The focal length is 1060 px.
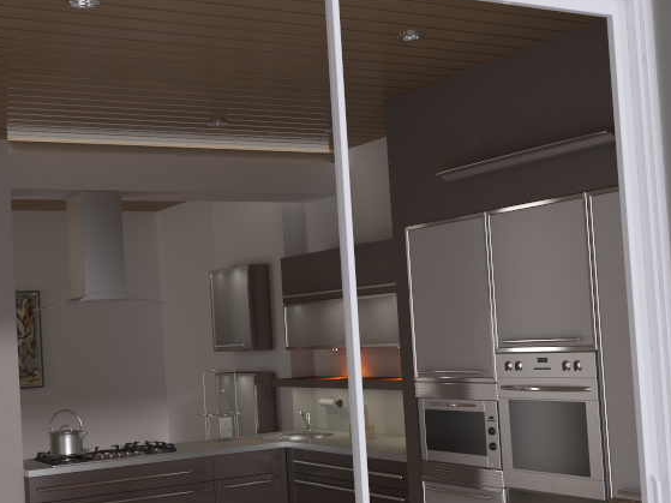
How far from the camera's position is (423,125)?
17.0ft

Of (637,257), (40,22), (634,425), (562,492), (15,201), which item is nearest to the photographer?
(637,257)

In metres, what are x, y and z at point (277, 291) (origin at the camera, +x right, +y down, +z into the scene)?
(-0.40, 0.27, 7.27)

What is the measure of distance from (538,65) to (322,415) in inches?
130

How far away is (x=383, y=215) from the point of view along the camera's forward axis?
21.3 feet

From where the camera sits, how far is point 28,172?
5.77 metres

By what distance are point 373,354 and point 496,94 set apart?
231 cm

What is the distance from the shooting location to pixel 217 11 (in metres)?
3.76

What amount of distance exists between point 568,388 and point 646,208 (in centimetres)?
121

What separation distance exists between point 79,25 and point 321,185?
3.14m

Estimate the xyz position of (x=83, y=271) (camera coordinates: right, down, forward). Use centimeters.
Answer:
(-143, 12, 598)

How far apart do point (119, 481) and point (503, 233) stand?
8.43 ft

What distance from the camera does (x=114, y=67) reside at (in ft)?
14.5

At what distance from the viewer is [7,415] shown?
5578 mm

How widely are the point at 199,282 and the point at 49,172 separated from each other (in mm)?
2923

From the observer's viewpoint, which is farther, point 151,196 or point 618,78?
point 151,196

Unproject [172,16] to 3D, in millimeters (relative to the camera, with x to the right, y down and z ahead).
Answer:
(-580, -834, 3776)

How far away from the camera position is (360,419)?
271cm

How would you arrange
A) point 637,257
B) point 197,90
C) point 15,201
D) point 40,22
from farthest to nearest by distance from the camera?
point 15,201 → point 197,90 → point 40,22 → point 637,257

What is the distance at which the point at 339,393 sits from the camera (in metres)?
6.92

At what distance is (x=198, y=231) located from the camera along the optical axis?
340 inches

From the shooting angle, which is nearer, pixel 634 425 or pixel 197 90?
pixel 634 425

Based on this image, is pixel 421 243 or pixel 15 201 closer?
pixel 421 243
